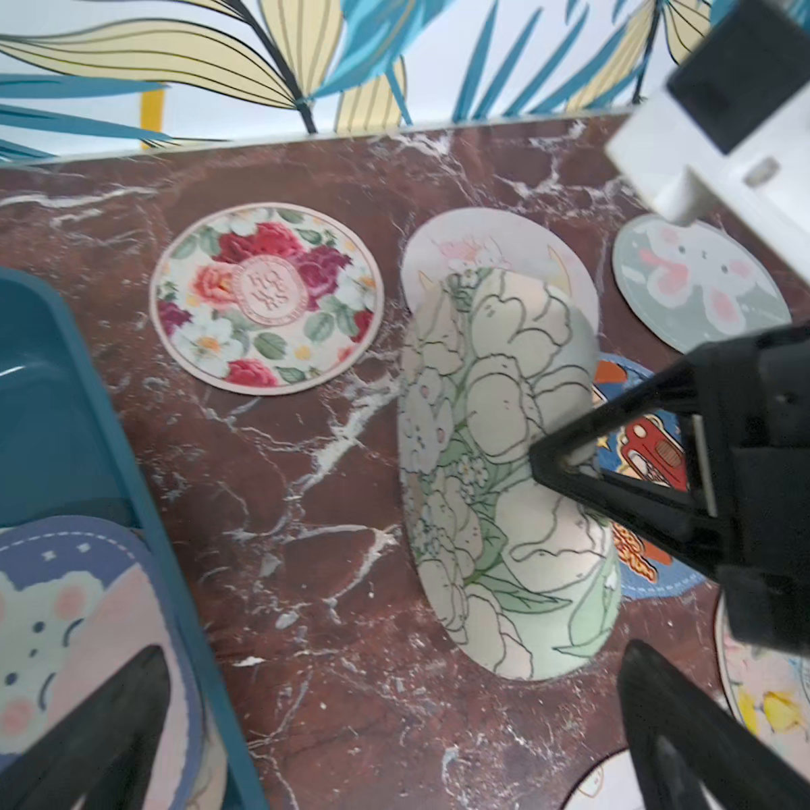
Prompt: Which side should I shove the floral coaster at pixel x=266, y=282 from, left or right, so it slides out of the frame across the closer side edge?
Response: Right.

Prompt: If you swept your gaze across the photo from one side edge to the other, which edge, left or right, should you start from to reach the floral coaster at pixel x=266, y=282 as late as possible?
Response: Right.

